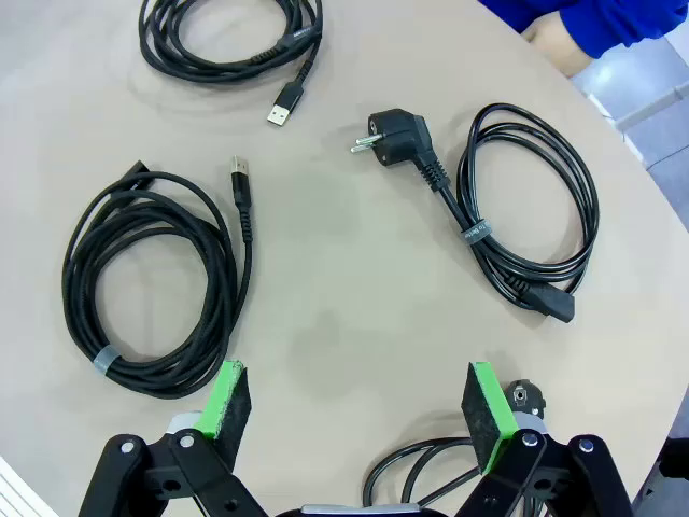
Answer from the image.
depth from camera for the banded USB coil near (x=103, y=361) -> 204 millimeters
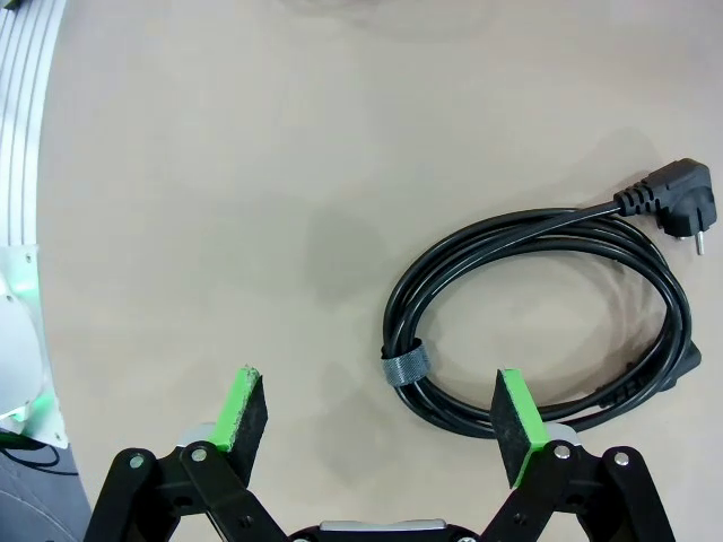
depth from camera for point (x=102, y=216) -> 194 millimeters
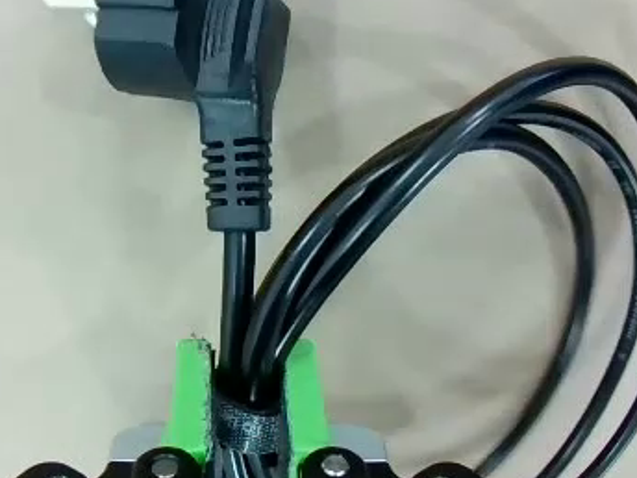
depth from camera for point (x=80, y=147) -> 170 millimeters
